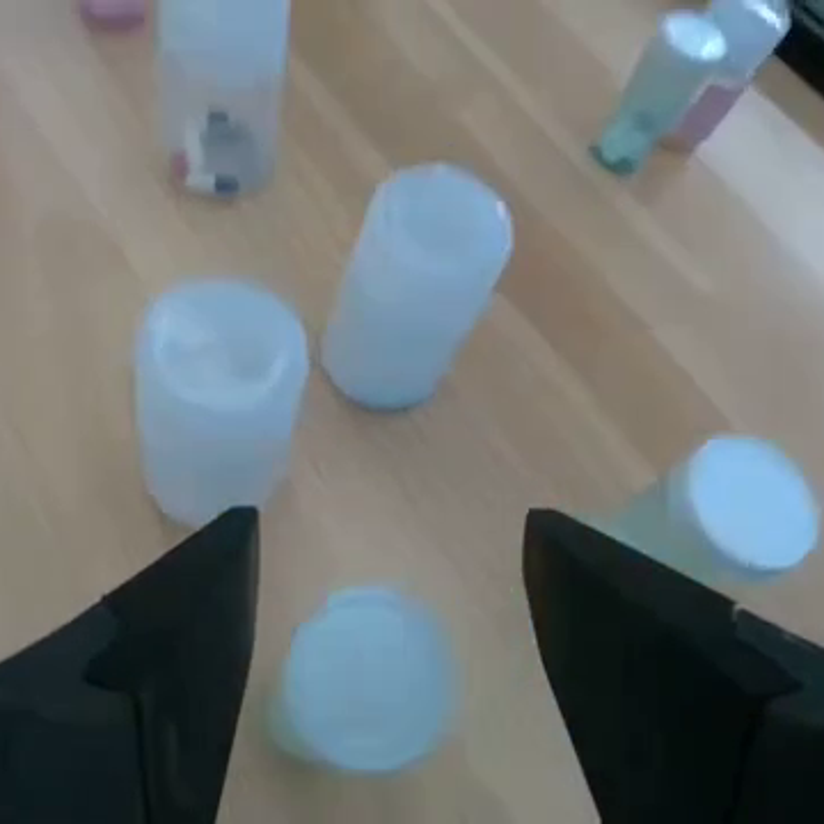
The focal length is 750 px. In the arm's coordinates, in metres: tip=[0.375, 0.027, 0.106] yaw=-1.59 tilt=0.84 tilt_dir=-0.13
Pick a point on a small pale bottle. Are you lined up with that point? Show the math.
Small pale bottle: pixel (362, 674)
Where the gripper would land, going straight down: (329, 634)
Gap right in the image: about -0.003 m
Gap up in the image: about -0.017 m
Image right, in the arm's axes = (cos(yaw), sin(yaw)) = (cos(-1.59), sin(-1.59)) = (-0.019, -1.000)
Image up, in the arm's axes = (-sin(yaw), cos(yaw)) = (1.000, -0.019)
Move = gap right * image right + gap up * image up = -0.003 * (-0.019, -1.000) + (-0.017) * (1.000, -0.019) = (-0.017, 0.003) m
New position = tip + move = (0.375, 0.027) + (-0.017, 0.003) = (0.358, 0.030) m
Distance to move = sqrt((-0.017)^2 + 0.003^2) = 0.017 m
Lined up (within 0.02 m)? 0.017 < 0.02, so yes
